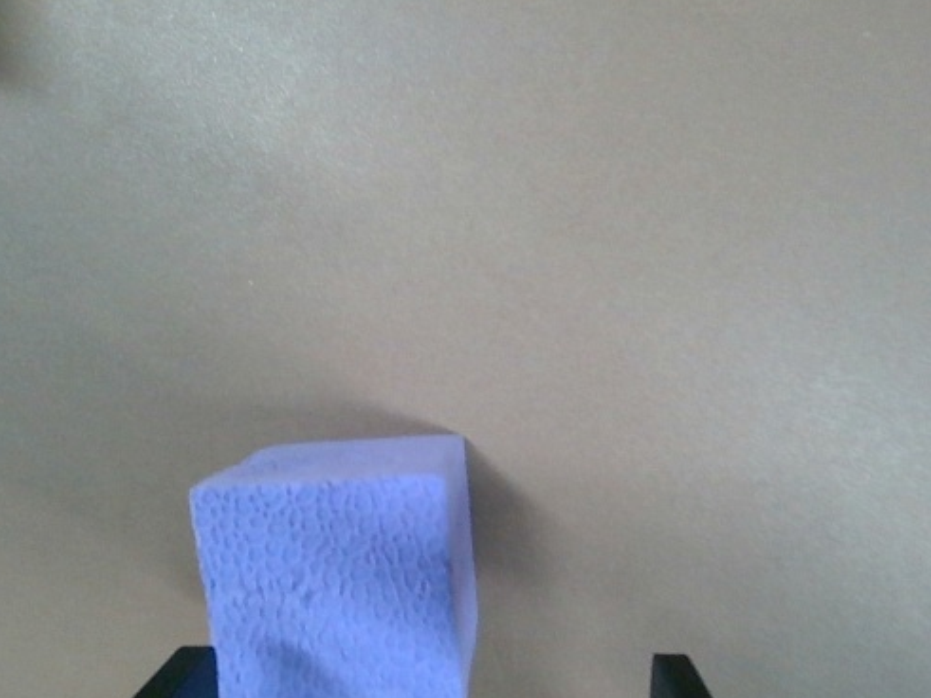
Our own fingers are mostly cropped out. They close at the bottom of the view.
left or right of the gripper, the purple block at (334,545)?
Left.
